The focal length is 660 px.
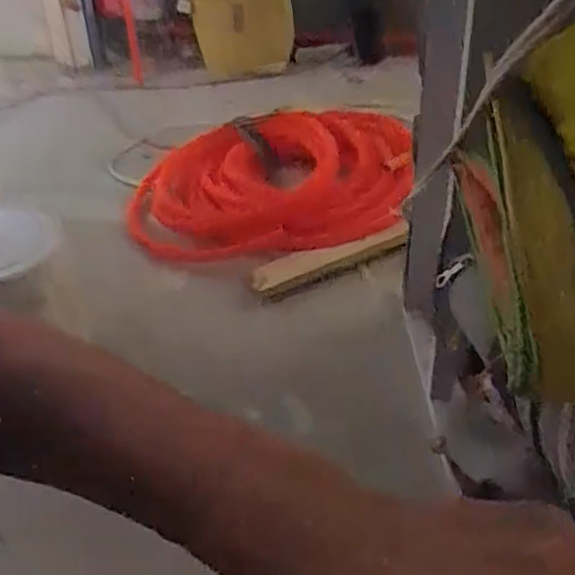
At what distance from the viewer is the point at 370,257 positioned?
1.023 metres

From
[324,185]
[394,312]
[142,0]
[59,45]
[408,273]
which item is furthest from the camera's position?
[59,45]

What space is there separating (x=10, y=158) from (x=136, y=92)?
540 millimetres

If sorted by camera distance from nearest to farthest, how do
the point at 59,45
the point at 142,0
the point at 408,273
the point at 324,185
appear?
the point at 408,273
the point at 324,185
the point at 142,0
the point at 59,45

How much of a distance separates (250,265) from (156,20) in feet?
2.692

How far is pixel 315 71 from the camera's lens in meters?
1.563

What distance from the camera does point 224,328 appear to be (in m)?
0.997

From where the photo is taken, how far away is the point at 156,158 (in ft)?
4.430

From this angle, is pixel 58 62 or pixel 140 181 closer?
pixel 140 181

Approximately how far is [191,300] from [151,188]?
32.7 centimetres

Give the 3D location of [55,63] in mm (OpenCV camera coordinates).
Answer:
(-609, -589, 1737)

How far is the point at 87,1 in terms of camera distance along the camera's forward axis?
4.961 ft

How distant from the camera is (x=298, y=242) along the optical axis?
1.081 meters

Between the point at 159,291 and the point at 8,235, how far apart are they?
0.237 m

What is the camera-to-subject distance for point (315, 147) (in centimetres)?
118.8

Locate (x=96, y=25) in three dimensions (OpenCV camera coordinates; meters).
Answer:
(-0.458, -0.630, 1.586)

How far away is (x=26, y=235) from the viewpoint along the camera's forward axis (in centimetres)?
89.7

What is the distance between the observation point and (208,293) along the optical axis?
999 mm

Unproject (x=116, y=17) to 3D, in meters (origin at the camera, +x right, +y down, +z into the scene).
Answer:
(-0.392, -0.619, 1.513)

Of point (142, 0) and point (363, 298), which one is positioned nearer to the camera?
point (363, 298)

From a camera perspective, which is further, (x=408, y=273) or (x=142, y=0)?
(x=142, y=0)

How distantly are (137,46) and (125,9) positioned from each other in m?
0.114

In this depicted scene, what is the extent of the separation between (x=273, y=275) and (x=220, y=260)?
0.276 feet
